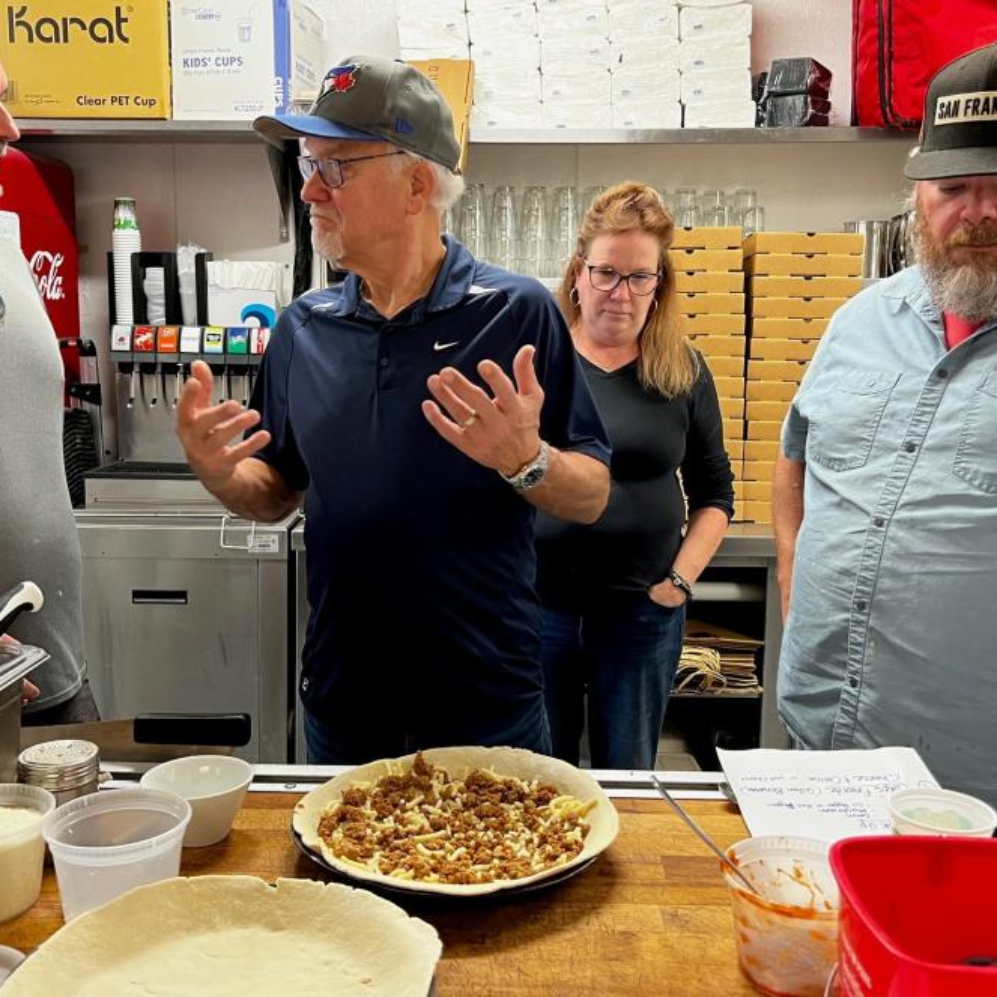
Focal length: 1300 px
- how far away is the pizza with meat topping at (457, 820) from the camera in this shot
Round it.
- 128 centimetres.
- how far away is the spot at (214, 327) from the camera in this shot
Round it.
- 303 centimetres.
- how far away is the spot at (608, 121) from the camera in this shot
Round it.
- 296 centimetres.
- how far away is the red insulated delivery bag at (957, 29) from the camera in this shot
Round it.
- 280 centimetres.
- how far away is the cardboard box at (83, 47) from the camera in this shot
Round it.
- 291 centimetres.
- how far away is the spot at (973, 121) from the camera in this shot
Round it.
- 157 centimetres.
